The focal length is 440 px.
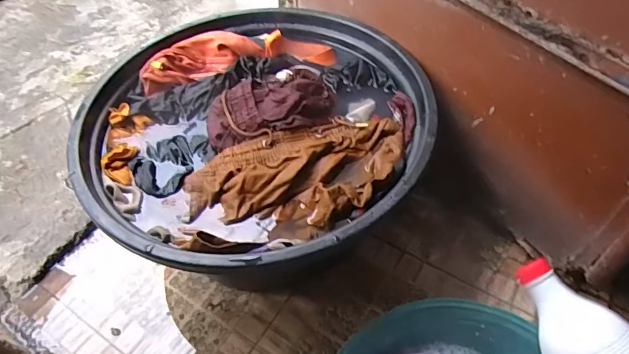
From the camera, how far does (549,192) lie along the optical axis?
644 millimetres

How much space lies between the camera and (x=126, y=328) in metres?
0.73

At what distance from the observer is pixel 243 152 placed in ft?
2.19

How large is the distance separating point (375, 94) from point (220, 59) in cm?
30.3

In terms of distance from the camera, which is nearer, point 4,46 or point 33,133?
point 33,133

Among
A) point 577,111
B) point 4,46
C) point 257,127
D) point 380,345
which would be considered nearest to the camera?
point 577,111

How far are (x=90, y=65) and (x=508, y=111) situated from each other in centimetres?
101.7

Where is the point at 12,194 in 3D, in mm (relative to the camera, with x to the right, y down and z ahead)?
(-609, 35, 885)

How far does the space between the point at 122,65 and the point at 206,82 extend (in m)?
0.15

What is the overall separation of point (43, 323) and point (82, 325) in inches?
2.76

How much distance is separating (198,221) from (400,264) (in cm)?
35.9

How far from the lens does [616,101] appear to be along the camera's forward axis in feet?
1.63

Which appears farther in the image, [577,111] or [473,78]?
[473,78]

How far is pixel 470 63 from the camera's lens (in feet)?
2.18

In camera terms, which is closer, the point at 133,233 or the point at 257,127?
the point at 133,233

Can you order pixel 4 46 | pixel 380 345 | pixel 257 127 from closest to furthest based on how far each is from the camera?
pixel 380 345 → pixel 257 127 → pixel 4 46

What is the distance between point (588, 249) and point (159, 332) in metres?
0.68

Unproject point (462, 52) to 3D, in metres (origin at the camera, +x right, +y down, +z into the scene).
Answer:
(0.225, -0.190, 0.669)

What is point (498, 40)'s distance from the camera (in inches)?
23.61

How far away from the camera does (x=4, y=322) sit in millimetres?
736

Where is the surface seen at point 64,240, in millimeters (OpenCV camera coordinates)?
(-471, 120, 827)

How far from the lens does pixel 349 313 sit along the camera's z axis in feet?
2.40

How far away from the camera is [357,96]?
0.77 m
